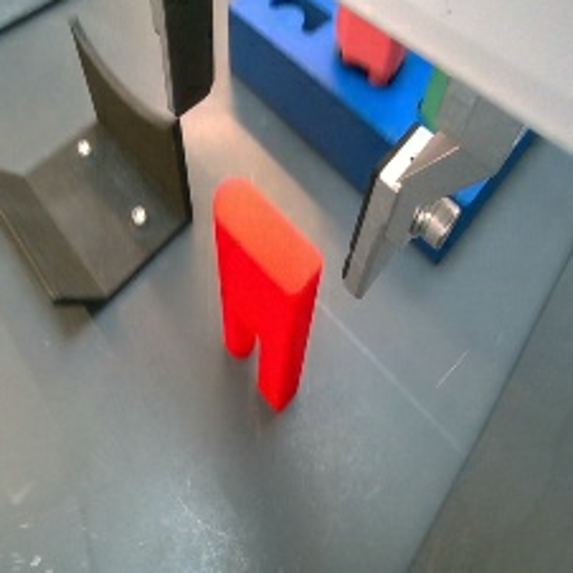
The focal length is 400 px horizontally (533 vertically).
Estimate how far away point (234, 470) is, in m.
0.221
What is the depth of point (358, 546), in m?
0.204
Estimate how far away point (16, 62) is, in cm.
39.3
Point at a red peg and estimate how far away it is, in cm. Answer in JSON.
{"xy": [270, 275], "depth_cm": 15.9}
